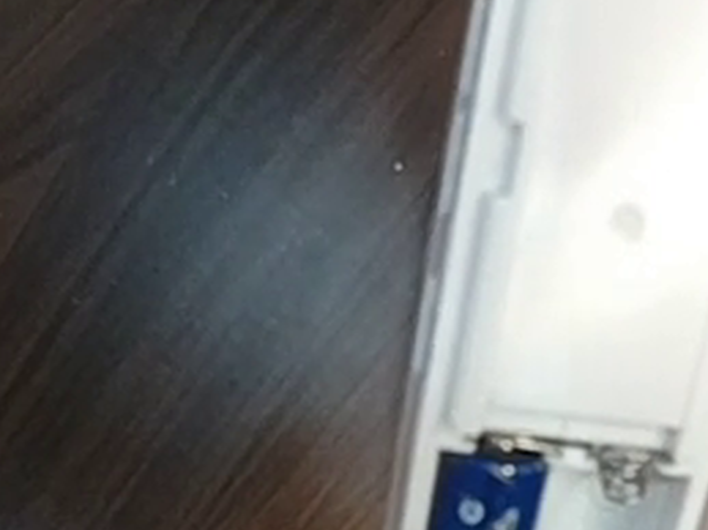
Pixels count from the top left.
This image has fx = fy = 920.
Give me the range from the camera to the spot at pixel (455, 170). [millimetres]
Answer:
77 millimeters
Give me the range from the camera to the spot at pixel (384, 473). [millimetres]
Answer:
230 millimeters
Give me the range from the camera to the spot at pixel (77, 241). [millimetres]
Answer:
239 millimeters
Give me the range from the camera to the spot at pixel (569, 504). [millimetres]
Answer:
85 millimeters
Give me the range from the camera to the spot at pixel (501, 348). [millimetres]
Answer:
78 millimeters
